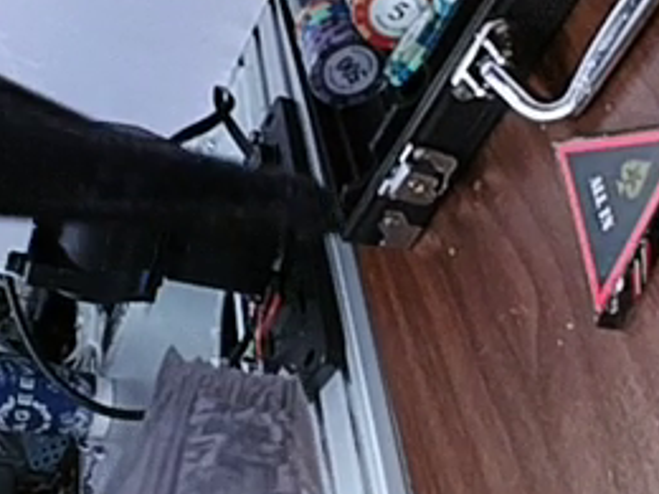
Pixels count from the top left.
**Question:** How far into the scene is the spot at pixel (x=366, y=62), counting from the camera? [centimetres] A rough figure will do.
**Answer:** 40 centimetres

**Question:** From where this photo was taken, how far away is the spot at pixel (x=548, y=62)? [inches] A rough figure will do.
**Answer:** 12 inches

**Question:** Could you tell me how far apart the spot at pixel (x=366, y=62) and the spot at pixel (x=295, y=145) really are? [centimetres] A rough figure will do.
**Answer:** 11 centimetres

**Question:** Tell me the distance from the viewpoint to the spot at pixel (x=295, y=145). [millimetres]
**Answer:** 493 millimetres

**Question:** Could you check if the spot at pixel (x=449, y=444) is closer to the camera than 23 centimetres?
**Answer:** no

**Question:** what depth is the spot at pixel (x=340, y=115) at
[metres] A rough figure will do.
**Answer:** 0.41 metres

